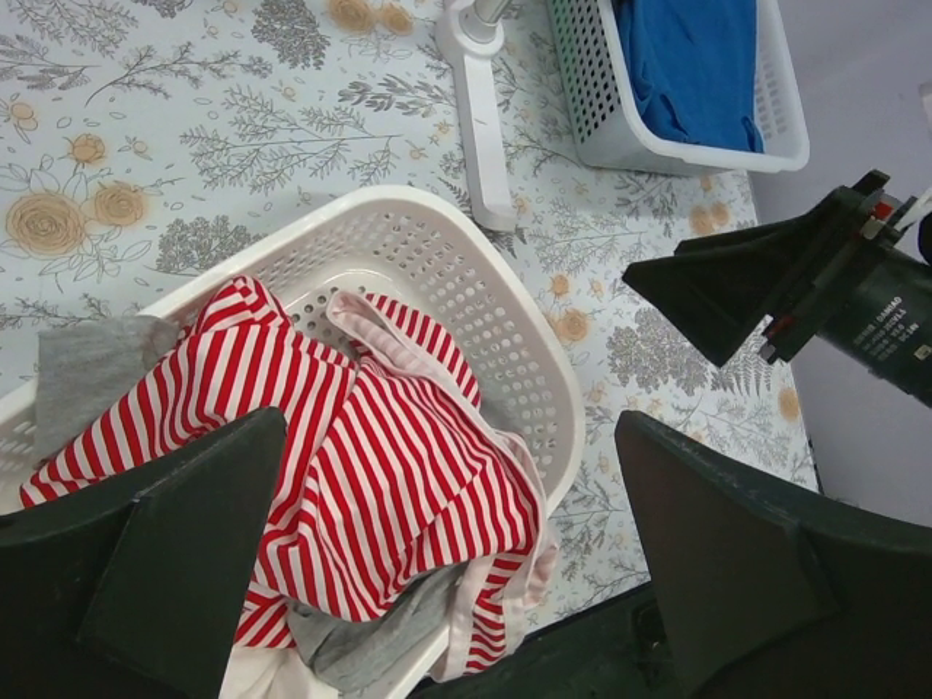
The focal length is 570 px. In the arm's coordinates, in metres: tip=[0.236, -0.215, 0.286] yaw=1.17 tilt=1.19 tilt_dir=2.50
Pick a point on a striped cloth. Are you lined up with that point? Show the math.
Striped cloth: pixel (399, 487)
Going straight down, the gripper lands at: (294, 456)
Offset right in the image ≈ 0.053 m
Offset up in the image ≈ -0.012 m
Image right, in the arm's axes = (cos(yaw), sin(yaw)) = (cos(1.17), sin(1.17)) = (0.390, 0.921)
Image up, in the arm's axes = (-sin(yaw), cos(yaw)) = (-0.921, 0.390)
Move = offset right · image right + offset up · image up = 0.053 · (0.390, 0.921) + (-0.012) · (-0.921, 0.390) = (0.032, 0.044) m
Goal = tip + move = (0.236, -0.215) + (0.032, 0.044) = (0.268, -0.171) m
Length of the move = √(0.032² + 0.044²) = 0.054 m
Lined up (within 0.02 m)? 0.054 ≥ 0.02, so no
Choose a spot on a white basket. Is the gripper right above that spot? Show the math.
White basket: pixel (613, 137)
Going straight down, the gripper lands at: (294, 456)
Offset right in the image ≈ 0.263 m
Offset up in the image ≈ 0.287 m
Image right, in the arm's axes = (cos(yaw), sin(yaw)) = (cos(1.17), sin(1.17)) = (0.390, 0.921)
Image up, in the arm's axes = (-sin(yaw), cos(yaw)) = (-0.921, 0.390)
Move = offset right · image right + offset up · image up = 0.263 · (0.390, 0.921) + 0.287 · (-0.921, 0.390) = (-0.162, 0.354) m
Goal = tip + move = (0.236, -0.215) + (-0.162, 0.354) = (0.074, 0.139) m
Length of the move = √((-0.162)² + 0.354²) = 0.389 m
Lined up (within 0.02 m)? 0.389 ≥ 0.02, so no
